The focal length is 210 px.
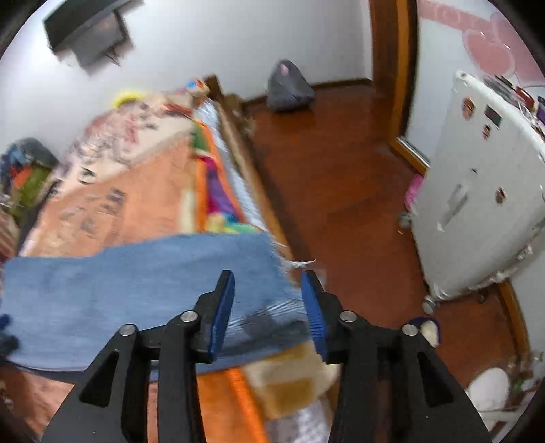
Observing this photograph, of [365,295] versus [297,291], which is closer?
[297,291]

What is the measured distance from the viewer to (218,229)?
0.254 metres

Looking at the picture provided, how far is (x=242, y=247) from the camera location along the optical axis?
0.643 ft

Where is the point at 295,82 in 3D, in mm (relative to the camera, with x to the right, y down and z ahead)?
(202, -1003, 1211)

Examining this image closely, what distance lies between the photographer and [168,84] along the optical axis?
3.814 feet

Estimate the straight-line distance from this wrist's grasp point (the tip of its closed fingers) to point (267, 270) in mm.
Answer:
56

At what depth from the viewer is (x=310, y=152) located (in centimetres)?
108.2

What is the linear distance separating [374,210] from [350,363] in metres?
0.884

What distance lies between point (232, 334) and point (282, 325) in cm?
4.1

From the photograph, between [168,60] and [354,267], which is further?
[168,60]

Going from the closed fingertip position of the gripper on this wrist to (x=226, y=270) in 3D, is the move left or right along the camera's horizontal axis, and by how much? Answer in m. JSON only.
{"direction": "left", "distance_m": 0.022}

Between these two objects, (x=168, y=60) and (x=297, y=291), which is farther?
(x=168, y=60)

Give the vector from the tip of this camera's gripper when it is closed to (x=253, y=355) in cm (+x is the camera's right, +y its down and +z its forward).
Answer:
(-1.1, 6.8, 1.8)

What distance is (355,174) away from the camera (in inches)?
36.98

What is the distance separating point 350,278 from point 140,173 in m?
0.695

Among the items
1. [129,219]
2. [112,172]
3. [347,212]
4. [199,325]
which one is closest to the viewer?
[199,325]

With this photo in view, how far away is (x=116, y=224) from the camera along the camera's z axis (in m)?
0.259

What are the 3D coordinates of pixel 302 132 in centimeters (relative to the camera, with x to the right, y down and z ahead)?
(22.9, -58.8, 120.6)

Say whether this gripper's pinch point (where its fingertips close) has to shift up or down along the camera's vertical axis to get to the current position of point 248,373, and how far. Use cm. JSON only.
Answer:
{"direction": "down", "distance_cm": 8.5}

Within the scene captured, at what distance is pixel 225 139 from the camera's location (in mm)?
566

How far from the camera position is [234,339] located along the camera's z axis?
147 mm

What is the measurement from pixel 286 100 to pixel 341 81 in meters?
0.794

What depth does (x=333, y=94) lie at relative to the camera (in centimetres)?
149.3

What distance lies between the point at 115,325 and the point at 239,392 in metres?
0.126

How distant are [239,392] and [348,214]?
0.808 meters

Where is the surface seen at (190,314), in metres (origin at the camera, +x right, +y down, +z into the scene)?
(-0.030, 0.035, 0.075)

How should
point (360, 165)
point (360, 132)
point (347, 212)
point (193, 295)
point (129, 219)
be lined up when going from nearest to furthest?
point (193, 295), point (129, 219), point (347, 212), point (360, 165), point (360, 132)
